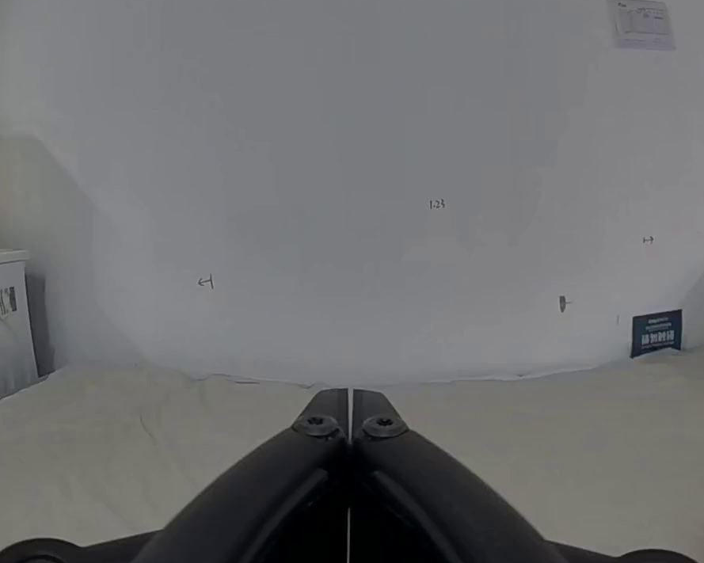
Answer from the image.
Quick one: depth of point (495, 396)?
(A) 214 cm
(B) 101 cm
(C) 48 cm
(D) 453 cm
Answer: (B)
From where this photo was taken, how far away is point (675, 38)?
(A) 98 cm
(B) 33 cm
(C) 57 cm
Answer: (A)
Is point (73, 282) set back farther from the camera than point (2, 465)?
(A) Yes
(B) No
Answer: (A)
